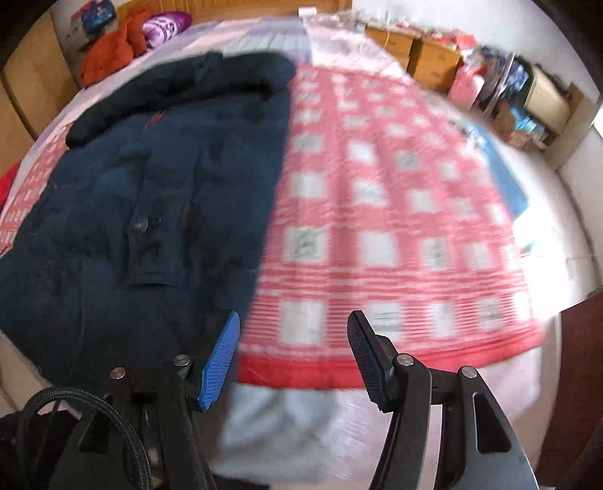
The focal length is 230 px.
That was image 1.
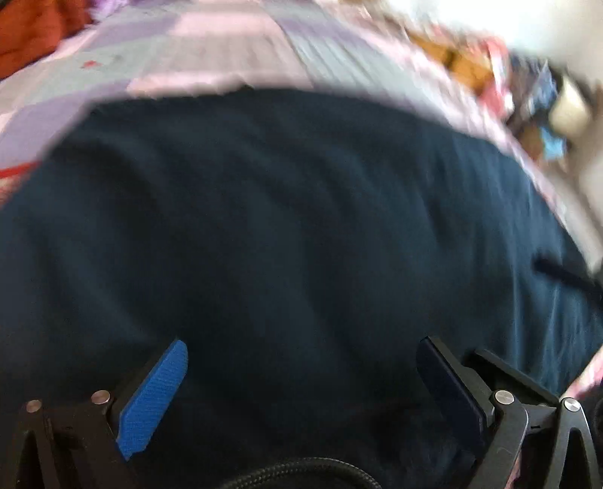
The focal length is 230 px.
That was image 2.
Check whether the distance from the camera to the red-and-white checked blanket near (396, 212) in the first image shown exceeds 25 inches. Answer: no
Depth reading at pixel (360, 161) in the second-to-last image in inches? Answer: about 12.1 inches
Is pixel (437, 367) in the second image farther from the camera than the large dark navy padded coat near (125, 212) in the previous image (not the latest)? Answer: no
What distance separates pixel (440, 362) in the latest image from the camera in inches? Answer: about 3.0 inches
